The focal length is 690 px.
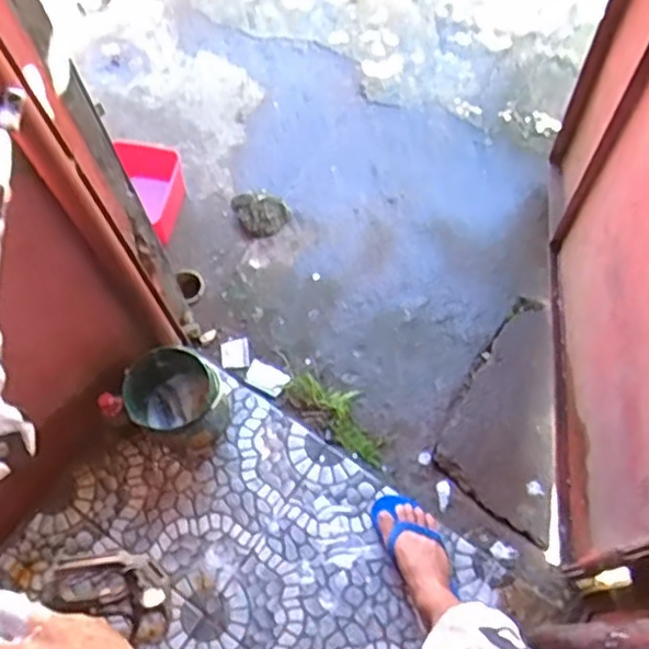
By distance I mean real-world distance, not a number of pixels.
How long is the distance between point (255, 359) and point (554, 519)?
717mm

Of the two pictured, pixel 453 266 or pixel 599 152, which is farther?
pixel 453 266

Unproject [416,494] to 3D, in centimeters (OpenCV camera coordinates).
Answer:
(19.1, 35.5, 144.7)

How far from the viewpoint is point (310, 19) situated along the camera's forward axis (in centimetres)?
201.8

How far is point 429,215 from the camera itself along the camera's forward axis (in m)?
1.741

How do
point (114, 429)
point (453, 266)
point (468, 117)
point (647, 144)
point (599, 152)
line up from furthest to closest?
point (468, 117) > point (453, 266) > point (114, 429) > point (599, 152) > point (647, 144)

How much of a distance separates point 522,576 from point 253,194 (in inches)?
40.78

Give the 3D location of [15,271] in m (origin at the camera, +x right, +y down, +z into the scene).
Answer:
(-0.443, -0.076, 0.996)

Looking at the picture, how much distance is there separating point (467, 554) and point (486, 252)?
0.705 meters

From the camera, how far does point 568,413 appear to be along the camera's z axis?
55.25 inches

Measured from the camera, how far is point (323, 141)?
186.0 centimetres

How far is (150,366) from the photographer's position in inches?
55.08

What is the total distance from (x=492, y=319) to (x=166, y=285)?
29.13 inches

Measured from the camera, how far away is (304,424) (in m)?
1.488

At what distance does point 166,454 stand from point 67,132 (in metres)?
0.742

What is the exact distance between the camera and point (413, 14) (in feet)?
6.629

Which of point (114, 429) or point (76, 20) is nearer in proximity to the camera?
point (114, 429)

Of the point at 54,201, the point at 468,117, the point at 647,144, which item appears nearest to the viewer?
the point at 54,201

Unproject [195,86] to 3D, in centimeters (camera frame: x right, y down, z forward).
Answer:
(-35.8, -66.3, 193.0)

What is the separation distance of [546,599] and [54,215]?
1127mm

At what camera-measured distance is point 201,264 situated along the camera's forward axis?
1.702 meters

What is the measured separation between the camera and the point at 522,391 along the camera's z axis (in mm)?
1498

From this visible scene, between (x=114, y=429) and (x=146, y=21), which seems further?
(x=146, y=21)
